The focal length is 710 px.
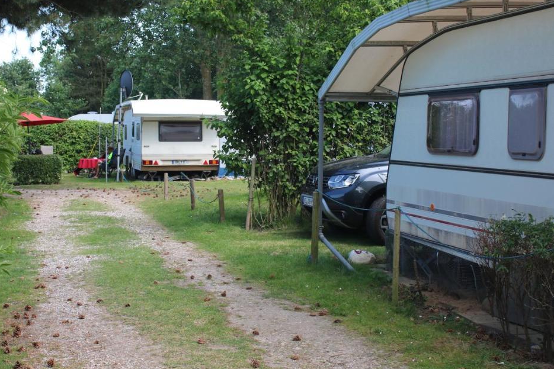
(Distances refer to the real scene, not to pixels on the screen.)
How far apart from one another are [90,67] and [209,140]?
126ft

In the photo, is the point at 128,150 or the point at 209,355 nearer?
the point at 209,355

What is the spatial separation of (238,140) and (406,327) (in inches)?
250

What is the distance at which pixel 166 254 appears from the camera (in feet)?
33.1

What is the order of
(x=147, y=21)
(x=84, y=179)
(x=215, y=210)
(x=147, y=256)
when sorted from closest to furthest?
(x=147, y=256) < (x=215, y=210) < (x=84, y=179) < (x=147, y=21)

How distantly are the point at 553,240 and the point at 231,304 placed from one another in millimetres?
3355

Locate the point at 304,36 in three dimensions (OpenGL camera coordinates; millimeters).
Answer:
(474, 2530, -12101)

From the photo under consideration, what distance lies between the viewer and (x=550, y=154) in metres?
5.71

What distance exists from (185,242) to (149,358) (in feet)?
19.3

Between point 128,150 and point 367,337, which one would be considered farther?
point 128,150

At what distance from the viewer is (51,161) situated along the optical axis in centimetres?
2190

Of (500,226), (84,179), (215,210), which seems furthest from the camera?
(84,179)

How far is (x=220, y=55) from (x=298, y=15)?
18433mm

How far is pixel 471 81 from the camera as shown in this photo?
6787 millimetres

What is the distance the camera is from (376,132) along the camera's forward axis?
1223 cm

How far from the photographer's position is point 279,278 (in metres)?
8.37

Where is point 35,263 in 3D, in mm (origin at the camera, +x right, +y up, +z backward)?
(-3205, -1054, -9273)

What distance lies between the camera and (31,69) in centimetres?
6657

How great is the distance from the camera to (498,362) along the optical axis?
531cm

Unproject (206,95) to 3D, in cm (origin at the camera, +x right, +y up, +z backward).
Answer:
(-359, 456, -3590)

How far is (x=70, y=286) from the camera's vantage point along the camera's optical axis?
7.94 meters

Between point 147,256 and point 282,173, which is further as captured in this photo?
point 282,173

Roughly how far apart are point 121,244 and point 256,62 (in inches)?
142
